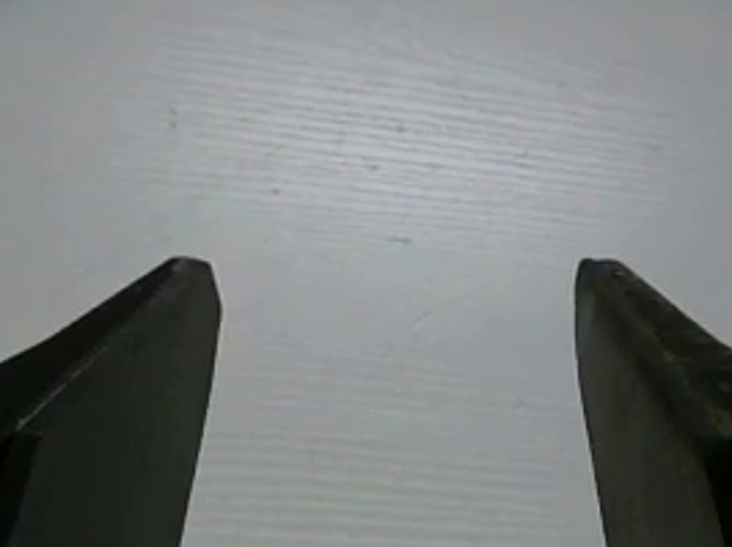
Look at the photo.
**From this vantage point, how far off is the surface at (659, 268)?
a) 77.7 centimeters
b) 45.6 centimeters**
b)

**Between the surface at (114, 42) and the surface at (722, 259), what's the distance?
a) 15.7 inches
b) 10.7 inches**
b)

